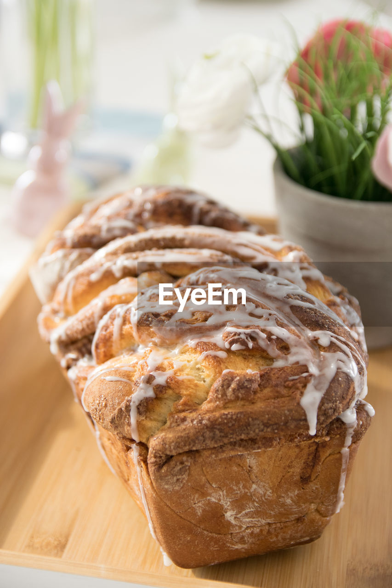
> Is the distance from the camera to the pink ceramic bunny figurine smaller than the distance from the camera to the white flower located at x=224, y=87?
no
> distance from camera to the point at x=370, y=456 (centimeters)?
63.1 centimeters
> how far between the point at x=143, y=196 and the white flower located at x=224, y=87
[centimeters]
9.5 centimeters
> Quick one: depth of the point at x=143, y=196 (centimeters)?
68.2 centimeters
